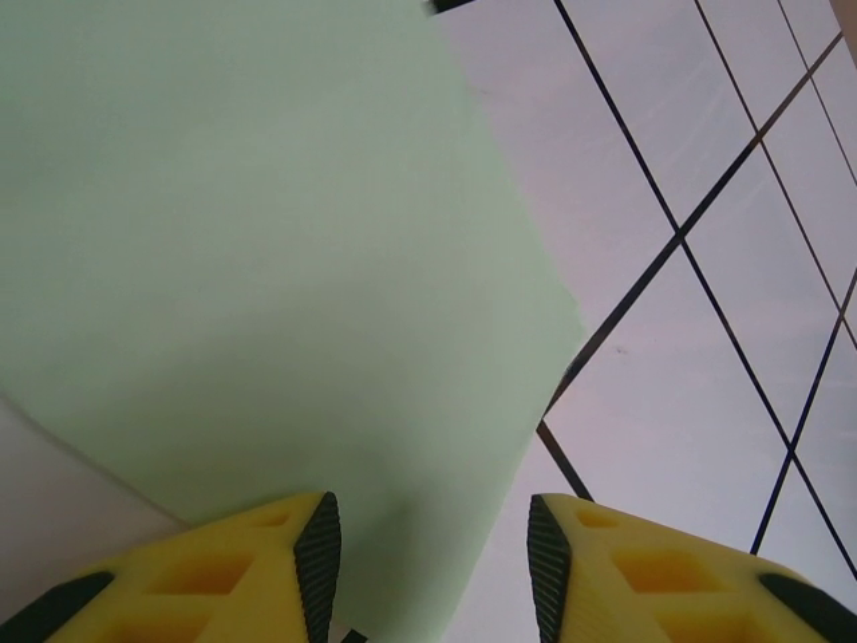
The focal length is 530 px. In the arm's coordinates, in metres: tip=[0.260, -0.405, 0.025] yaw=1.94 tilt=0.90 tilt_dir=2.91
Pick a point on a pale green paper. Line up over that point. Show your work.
Pale green paper: at (277, 284)
Where the gripper would land: (386, 509)
Error right in the image: about -0.025 m
Error up in the image: about 0.043 m
Image right, in the arm's axes = (cos(yaw), sin(yaw)) = (cos(1.94), sin(1.94)) = (-0.361, 0.933)
Image up, in the arm's axes = (-sin(yaw), cos(yaw)) = (-0.933, -0.361)
Move = error right * image right + error up * image up = -0.025 * (-0.361, 0.933) + 0.043 * (-0.933, -0.361) = (-0.031, -0.039) m
Target = tip + move = (0.260, -0.405) + (-0.031, -0.039) = (0.229, -0.444) m
Length of the move = sqrt((-0.031)^2 + (-0.039)^2) = 0.050 m
Lined up before moving (within 0.02 m)? 0.050 >= 0.02, so no
